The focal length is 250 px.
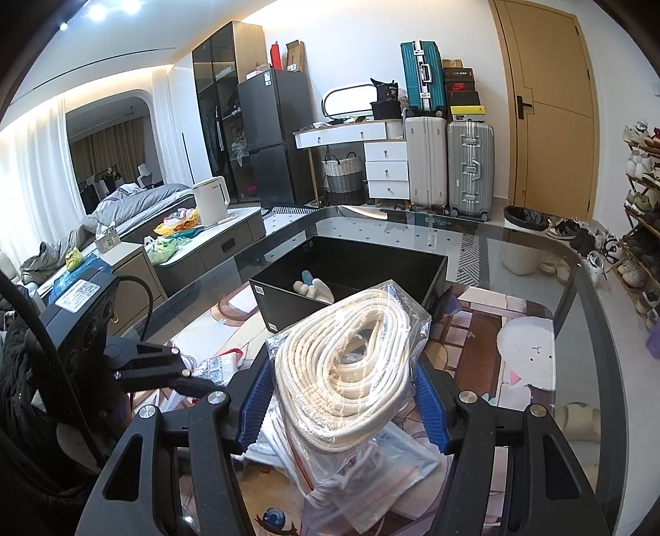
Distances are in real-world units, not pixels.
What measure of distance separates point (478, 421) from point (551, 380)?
0.683ft

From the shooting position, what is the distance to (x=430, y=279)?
0.888 ft

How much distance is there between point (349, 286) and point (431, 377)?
258 millimetres

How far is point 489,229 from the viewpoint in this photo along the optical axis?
492 mm

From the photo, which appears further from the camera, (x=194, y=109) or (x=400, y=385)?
(x=194, y=109)

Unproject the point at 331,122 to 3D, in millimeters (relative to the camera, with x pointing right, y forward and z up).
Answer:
(-94, 1822, 1379)

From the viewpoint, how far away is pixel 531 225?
86.8cm

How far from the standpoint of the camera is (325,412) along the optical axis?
0.086 m

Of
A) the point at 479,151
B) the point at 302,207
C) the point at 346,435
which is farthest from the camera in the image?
the point at 302,207

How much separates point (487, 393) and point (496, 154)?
7.519 feet

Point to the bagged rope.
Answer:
[342, 371]

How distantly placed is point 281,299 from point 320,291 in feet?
0.219

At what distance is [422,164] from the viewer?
1.650 m

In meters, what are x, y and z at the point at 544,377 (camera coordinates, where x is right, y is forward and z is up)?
(0.202, 0.181, -0.092)

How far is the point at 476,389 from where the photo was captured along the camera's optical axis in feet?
0.632

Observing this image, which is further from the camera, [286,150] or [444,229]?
[286,150]

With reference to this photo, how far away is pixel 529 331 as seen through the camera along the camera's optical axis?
9.24 inches

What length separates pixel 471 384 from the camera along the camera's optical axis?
19.9 cm
